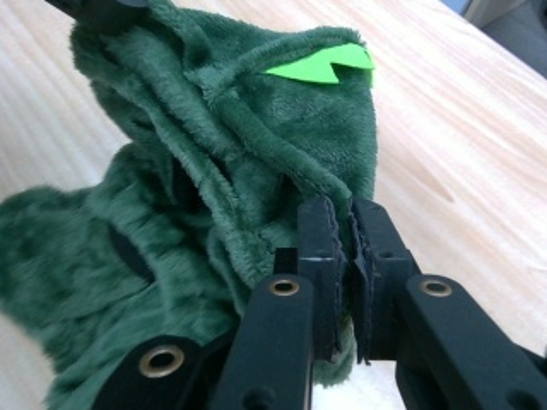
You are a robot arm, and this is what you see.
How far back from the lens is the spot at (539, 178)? 262 millimetres or so.
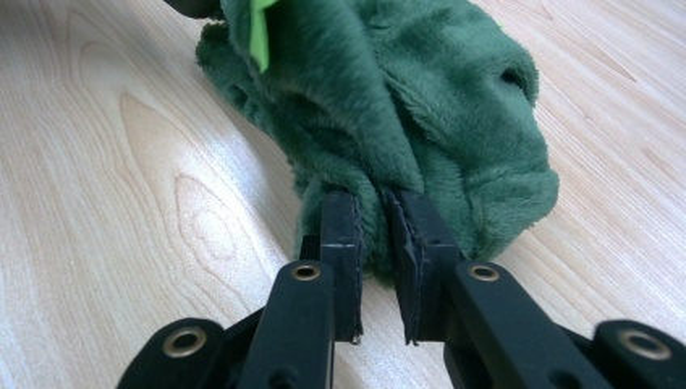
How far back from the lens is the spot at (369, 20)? 103 millimetres or so.
